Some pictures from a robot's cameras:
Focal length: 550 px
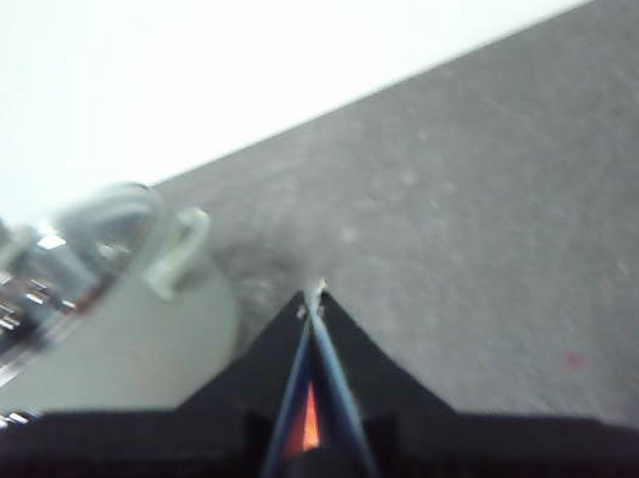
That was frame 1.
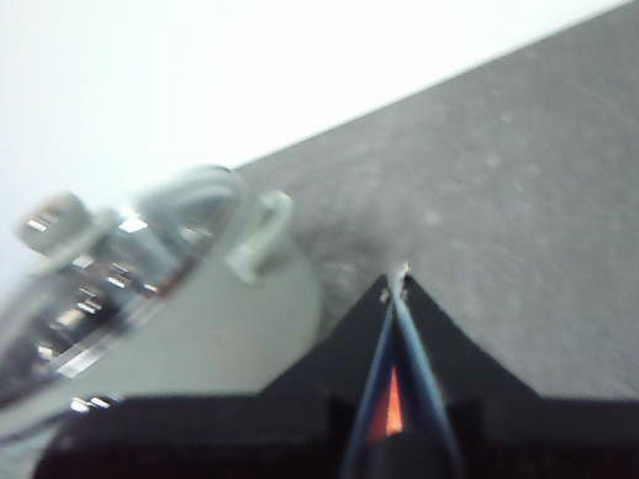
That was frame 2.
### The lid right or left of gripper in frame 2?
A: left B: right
A: left

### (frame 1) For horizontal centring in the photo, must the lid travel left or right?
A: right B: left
A: right

